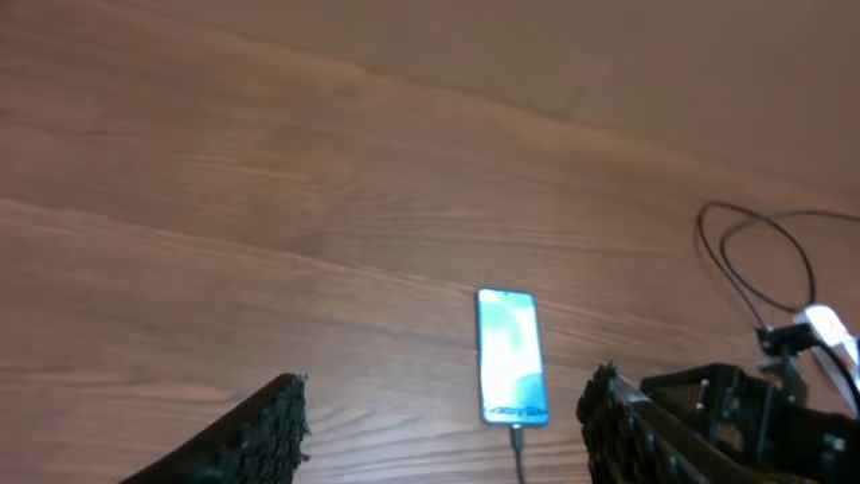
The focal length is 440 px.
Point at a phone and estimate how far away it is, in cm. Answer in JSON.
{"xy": [515, 402], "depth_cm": 47.6}
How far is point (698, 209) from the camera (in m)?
0.739
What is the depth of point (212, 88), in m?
0.619
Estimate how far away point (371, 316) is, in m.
0.497
